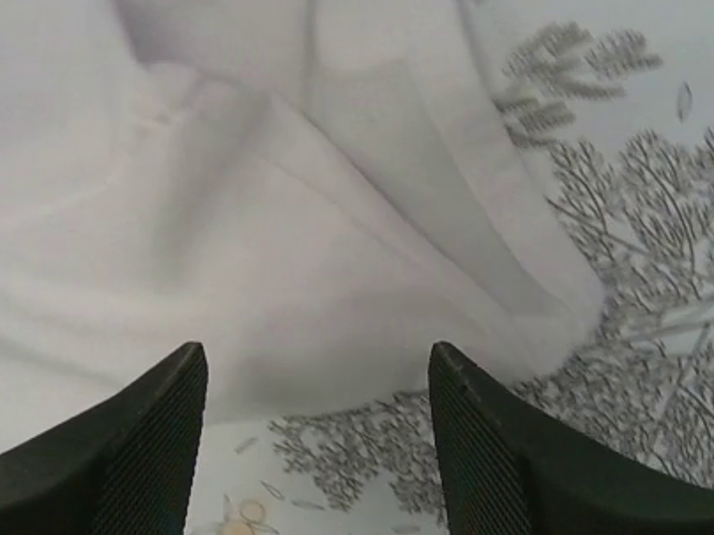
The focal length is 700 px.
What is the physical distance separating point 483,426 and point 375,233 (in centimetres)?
9.4

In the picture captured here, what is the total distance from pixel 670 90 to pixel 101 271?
6.09 inches

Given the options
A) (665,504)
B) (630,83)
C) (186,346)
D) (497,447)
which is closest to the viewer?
(665,504)

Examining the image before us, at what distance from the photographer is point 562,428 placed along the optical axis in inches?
3.86

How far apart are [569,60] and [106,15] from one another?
12.4 centimetres

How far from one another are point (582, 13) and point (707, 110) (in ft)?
0.119

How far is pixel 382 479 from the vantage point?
8.07 inches

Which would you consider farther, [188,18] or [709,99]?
[188,18]

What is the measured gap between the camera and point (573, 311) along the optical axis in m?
0.180

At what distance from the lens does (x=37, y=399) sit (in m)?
0.218

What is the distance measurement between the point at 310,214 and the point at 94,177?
0.060 metres

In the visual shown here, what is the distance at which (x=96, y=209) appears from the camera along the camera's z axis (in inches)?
7.42

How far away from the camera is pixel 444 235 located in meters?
0.183

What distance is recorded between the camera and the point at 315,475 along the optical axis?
0.691 feet

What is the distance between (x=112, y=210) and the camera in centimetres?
18.7

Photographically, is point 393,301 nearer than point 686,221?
No

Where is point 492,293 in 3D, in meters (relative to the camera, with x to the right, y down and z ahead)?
(0.035, 0.007, 0.184)

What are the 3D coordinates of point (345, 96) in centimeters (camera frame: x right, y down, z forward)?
(-0.3, -4.5, 18.1)

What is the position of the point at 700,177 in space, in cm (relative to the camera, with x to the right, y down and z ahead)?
(8.0, -2.1, 16.5)

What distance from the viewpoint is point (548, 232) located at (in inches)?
6.95

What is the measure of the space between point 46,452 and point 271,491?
0.139 m

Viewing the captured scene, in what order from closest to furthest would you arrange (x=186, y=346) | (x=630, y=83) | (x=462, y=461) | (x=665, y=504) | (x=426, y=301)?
(x=665, y=504) < (x=462, y=461) < (x=186, y=346) < (x=630, y=83) < (x=426, y=301)
